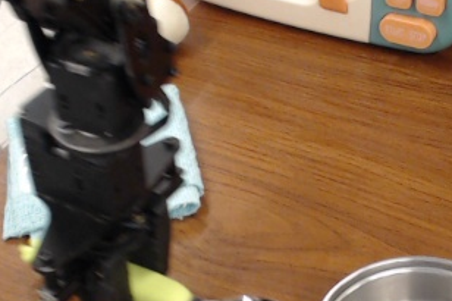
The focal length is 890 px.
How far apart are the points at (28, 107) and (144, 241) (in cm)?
9.5
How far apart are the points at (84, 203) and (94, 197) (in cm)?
0.9
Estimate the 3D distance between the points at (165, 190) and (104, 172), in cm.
6.0
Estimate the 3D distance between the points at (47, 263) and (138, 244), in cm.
7.9
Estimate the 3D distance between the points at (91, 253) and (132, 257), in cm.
6.2
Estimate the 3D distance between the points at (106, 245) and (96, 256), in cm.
1.1
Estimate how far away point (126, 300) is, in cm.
44.1
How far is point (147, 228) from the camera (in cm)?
44.8
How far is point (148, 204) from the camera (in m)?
0.441
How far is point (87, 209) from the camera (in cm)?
40.9
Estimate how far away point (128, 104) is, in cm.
37.5
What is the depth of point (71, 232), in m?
0.399
